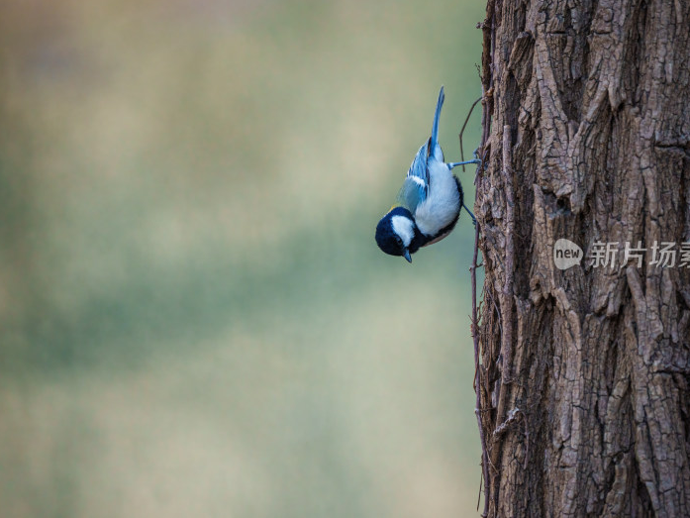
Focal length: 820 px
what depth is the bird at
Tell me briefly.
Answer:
Depth: 61.1 centimetres.
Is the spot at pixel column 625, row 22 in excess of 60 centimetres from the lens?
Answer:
nope
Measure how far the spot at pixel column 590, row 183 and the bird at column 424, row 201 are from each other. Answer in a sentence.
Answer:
I'd say 25.4 centimetres.
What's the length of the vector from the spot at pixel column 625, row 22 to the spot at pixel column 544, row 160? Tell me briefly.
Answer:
Best guess: 6.9 centimetres.
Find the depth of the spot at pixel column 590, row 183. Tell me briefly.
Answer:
36.5 centimetres, roughly.
